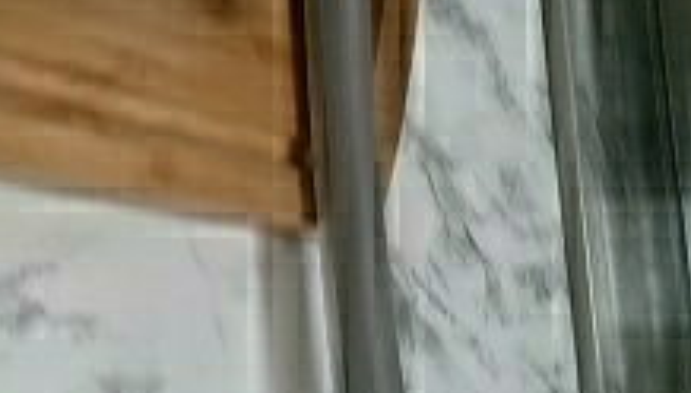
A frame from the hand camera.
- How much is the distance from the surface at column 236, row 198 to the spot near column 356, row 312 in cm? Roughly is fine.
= 4
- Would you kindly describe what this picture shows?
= It is a blurry close-up of a white surface with grey marbling, a brown wooden object at the upper left, a long grey bar in front of it, and a shiny metallic surface along the right side.
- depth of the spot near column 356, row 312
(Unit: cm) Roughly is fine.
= 24
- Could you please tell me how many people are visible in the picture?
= None
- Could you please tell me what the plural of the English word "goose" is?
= Geese
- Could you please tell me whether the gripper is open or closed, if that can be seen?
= It can't be clearly seen
